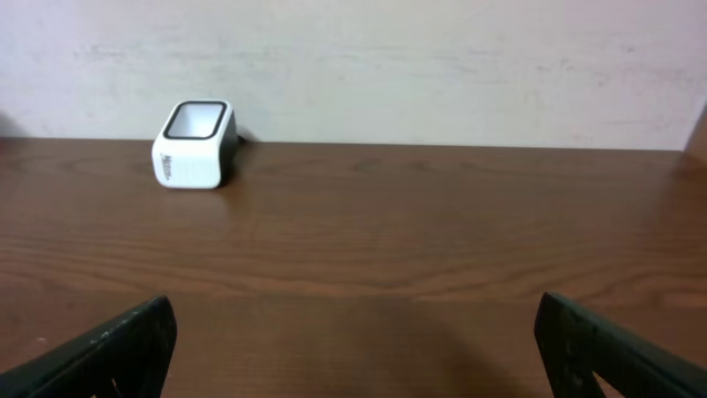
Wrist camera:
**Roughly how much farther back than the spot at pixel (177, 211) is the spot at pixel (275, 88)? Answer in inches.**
5 inches

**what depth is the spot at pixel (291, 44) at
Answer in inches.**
21 inches

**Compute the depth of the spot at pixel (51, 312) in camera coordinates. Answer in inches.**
12 inches

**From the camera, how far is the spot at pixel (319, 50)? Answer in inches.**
21 inches

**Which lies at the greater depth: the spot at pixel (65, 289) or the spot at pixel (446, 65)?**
the spot at pixel (446, 65)

